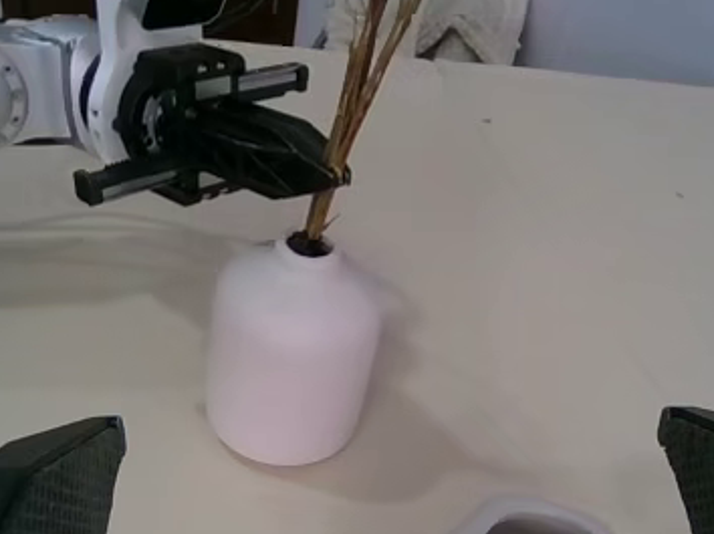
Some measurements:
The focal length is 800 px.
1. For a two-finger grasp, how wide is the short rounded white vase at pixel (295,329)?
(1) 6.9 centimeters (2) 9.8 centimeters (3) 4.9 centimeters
1
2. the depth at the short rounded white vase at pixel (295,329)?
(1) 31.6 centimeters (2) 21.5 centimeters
1
